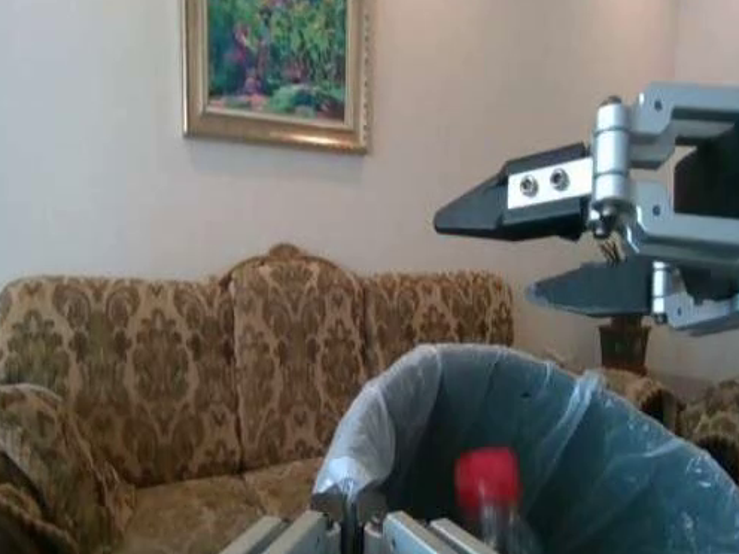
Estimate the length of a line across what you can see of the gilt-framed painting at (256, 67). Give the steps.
Physical size ≈ 79.2 cm
Opposite edges: (184, 67), (367, 67)
Apparent size = 367 - 184 = 183 px
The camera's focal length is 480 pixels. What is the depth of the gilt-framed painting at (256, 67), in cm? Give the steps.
Depth = focal length × physical size / apparent size = 480 × 79.2 / 183 = 207.7 cm
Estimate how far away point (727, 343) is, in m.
2.731
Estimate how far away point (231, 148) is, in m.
1.982
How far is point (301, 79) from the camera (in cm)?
205.3
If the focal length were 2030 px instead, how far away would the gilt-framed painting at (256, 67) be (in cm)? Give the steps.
Depth = focal length × physical size / apparent size = 2030 × 79.2 / 183 = 878.6 cm
